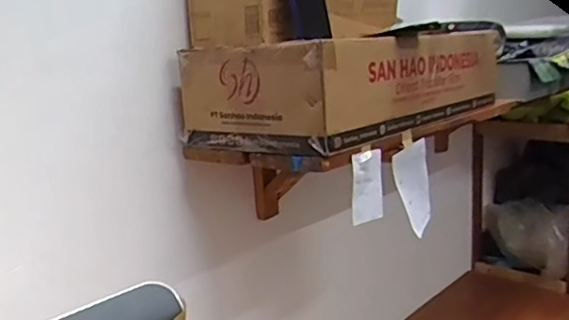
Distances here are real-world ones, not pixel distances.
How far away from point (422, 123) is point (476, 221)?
3.206 feet

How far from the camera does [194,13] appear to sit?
3.104 ft

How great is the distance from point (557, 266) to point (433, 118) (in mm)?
1077

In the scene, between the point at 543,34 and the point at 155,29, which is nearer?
the point at 155,29

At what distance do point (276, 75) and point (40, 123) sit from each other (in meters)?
0.359

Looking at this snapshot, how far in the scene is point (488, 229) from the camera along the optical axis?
6.256 feet

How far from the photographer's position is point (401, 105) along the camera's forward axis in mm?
913

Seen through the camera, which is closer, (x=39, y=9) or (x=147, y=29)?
(x=39, y=9)

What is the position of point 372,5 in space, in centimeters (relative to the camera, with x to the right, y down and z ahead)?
(16.9, -29.6, 110.5)

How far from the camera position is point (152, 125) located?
95.7cm

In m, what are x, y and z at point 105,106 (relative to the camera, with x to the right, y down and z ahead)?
(-0.281, -0.084, 0.906)

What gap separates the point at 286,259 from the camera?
1.319 meters

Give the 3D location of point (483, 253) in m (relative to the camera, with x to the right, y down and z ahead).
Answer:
(0.674, 0.316, 1.957)

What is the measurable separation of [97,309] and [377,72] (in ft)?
1.699

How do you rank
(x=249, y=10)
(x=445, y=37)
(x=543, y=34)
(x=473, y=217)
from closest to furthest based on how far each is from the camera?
(x=249, y=10) → (x=445, y=37) → (x=543, y=34) → (x=473, y=217)

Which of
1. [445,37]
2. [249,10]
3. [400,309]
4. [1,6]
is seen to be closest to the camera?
[1,6]

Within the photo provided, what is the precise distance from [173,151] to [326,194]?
0.373 m

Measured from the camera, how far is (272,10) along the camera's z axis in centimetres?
84.7

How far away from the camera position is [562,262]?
71.84 inches

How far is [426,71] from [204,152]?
0.396m

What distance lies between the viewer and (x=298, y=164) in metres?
0.812

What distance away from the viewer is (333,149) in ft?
2.599

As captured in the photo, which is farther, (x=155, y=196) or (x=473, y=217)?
(x=473, y=217)
